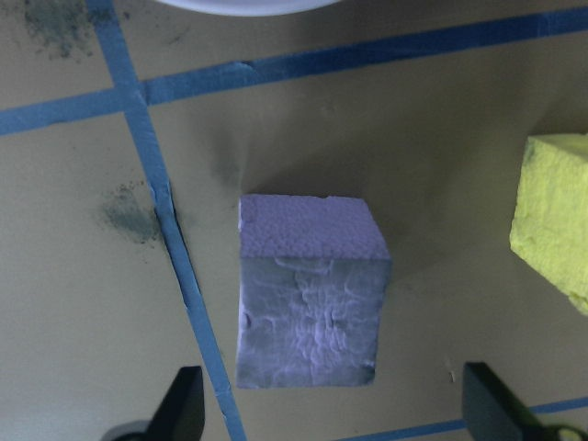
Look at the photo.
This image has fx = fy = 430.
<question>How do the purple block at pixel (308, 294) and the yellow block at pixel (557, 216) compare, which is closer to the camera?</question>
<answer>purple block</answer>
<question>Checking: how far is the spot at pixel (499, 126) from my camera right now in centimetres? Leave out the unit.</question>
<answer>19.5</answer>
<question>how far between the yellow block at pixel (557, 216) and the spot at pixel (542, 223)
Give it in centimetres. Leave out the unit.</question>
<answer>1.1</answer>
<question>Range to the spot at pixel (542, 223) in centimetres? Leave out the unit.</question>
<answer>19.3</answer>
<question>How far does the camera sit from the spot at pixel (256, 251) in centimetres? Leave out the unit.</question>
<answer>15.2</answer>
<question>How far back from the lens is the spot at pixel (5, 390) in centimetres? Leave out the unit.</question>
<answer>24.2</answer>
